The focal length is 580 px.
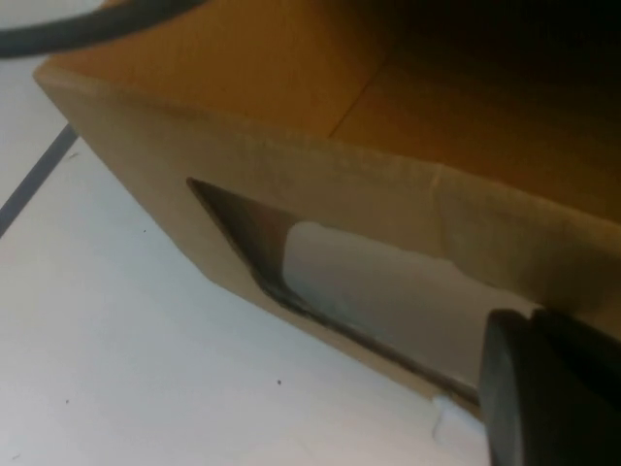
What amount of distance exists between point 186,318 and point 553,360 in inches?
16.31

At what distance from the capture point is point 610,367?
8.9cm

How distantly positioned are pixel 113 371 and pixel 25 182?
0.294 meters

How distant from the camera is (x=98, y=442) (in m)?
0.437

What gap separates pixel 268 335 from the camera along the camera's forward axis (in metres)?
0.447

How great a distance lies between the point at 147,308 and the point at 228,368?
0.103 m

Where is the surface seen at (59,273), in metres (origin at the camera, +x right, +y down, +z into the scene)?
(-0.229, 0.032, 0.556)

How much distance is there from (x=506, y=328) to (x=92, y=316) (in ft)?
1.522

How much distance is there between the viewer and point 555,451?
0.066 metres

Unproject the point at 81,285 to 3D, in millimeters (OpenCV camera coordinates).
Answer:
(-201, 42, 537)

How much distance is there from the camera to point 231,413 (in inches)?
16.48

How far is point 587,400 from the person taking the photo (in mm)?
79

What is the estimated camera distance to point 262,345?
44.4cm

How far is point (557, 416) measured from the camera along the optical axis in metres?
0.075

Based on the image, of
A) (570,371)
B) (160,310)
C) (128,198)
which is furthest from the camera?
(128,198)

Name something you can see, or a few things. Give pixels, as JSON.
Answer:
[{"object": "window", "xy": [369, 282]}]

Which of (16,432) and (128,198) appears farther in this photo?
(128,198)

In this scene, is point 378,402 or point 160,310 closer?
point 378,402
